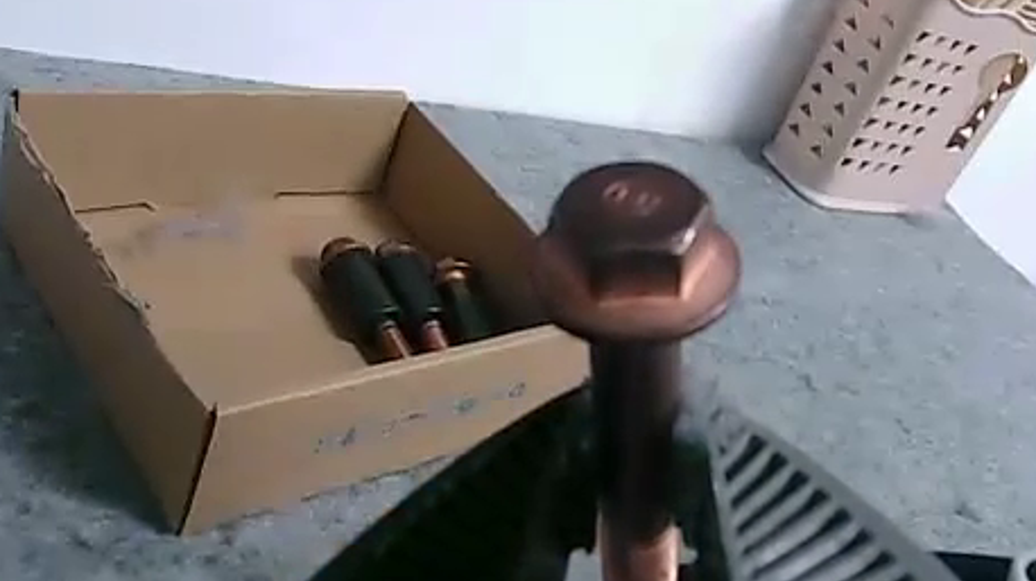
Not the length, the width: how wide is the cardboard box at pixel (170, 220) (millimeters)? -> 168 millimeters.
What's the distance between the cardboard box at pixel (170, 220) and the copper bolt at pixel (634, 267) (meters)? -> 0.35 meters.
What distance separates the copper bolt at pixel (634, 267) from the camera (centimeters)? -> 10 centimeters.
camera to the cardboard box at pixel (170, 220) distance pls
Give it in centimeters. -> 40 centimeters.
